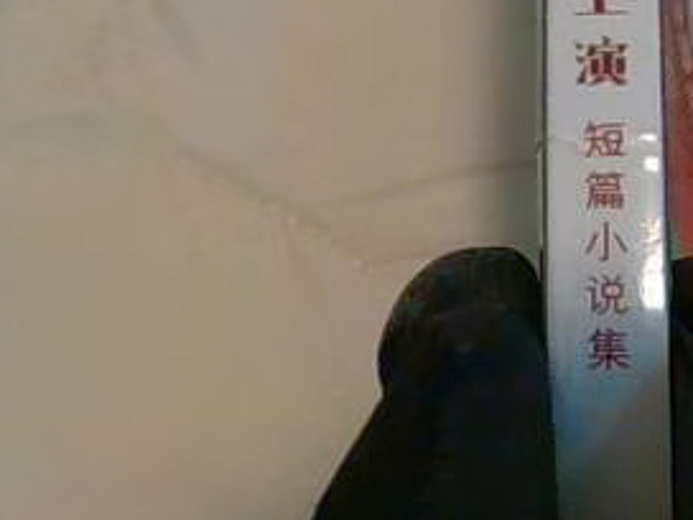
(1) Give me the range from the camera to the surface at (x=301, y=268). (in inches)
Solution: 6.4
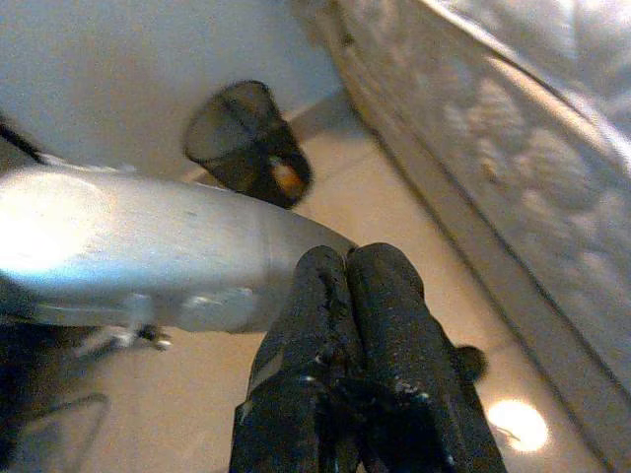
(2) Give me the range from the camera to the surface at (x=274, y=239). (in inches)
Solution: 10.3
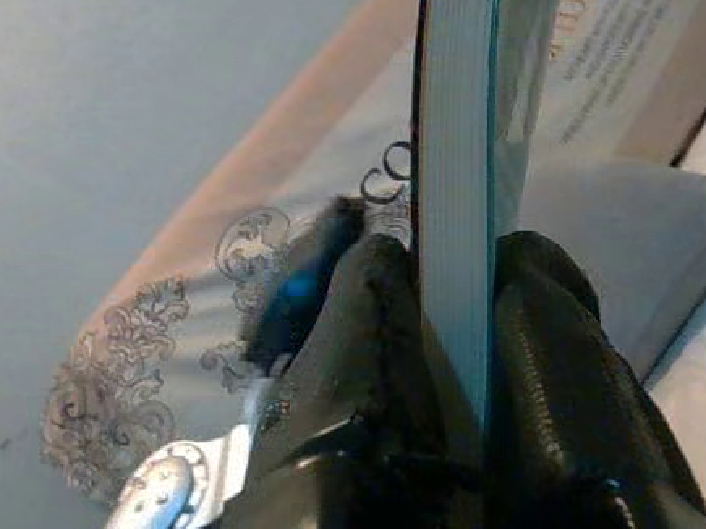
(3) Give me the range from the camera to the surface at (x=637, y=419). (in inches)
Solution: 2.5
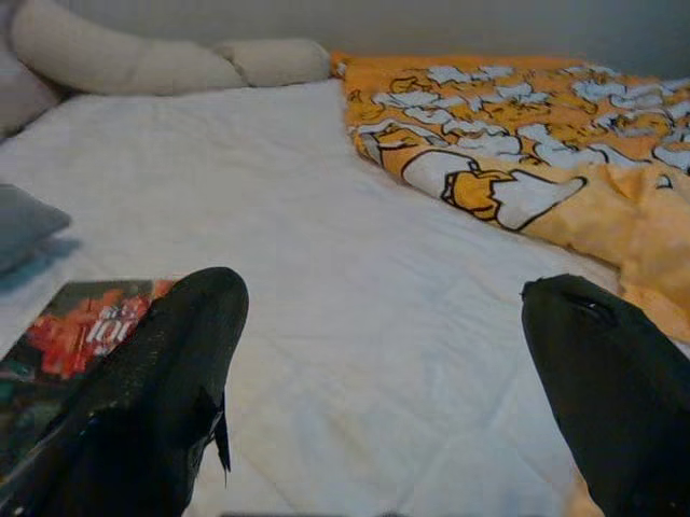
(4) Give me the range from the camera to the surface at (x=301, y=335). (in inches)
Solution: 15.2
